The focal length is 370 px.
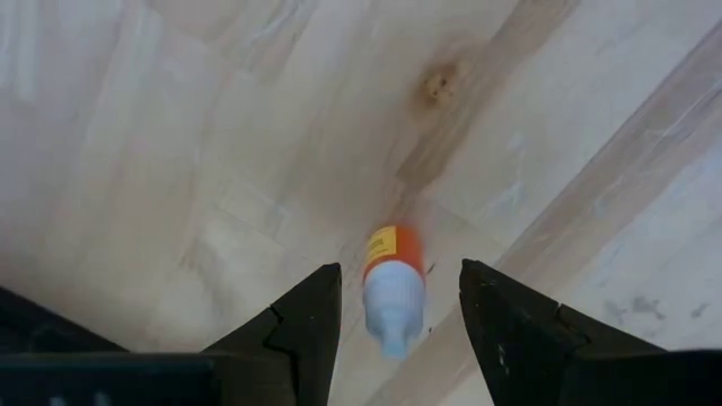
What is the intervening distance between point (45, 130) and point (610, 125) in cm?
19.2

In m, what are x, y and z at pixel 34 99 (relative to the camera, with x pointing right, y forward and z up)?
(-0.115, 0.126, 0.037)

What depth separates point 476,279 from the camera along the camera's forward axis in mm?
91

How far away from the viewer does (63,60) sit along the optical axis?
120 millimetres

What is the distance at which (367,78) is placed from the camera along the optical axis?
0.371ft

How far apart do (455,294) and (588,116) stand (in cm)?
7.7

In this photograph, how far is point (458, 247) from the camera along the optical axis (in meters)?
0.13

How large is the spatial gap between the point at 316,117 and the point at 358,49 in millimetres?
25

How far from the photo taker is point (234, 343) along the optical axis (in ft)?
0.20

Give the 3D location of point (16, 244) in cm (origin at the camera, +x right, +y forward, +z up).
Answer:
(-14.7, 15.3, -1.6)

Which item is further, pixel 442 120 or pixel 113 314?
pixel 113 314

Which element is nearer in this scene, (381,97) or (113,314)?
(381,97)

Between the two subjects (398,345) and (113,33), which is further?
(113,33)

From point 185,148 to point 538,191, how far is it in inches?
4.83

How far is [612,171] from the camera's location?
11.7 centimetres

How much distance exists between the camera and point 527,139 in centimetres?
11.6

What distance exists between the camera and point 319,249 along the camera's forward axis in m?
0.14

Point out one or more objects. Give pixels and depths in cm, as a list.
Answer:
- small dropper bottle (394, 287): 10.0 cm
